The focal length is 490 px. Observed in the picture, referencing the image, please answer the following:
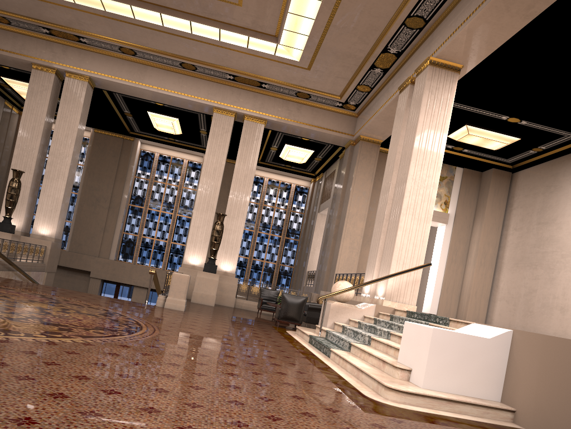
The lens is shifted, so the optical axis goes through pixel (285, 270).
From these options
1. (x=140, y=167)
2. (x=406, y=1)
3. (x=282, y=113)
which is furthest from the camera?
(x=140, y=167)

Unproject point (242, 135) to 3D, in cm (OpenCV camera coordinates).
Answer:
(-142, -451, 1638)

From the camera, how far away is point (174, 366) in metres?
4.61

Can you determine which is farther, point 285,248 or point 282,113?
point 285,248

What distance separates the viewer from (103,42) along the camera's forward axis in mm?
15048

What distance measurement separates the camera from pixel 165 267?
2317 cm

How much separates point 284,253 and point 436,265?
851 centimetres

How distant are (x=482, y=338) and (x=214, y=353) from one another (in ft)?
9.99

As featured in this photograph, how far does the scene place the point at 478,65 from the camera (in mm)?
10433

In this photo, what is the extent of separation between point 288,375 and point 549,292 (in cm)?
1138

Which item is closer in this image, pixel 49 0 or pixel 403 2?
pixel 403 2

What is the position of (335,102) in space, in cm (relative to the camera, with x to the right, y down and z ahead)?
(165, -552, 1611)

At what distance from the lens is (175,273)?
10850mm

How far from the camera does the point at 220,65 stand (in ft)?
49.9

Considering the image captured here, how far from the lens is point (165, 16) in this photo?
508 inches

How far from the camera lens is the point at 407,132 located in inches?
432

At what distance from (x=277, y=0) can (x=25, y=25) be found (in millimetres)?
8584

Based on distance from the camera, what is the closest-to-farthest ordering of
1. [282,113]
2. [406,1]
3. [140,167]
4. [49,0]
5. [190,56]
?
[406,1] → [49,0] → [190,56] → [282,113] → [140,167]

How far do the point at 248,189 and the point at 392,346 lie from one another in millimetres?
10712

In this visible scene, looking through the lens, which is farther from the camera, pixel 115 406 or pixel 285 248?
pixel 285 248

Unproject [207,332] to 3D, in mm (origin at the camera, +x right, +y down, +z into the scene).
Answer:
(-1236, 978, 7807)

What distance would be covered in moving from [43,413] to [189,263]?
13.6 m

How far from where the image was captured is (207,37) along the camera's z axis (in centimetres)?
1356
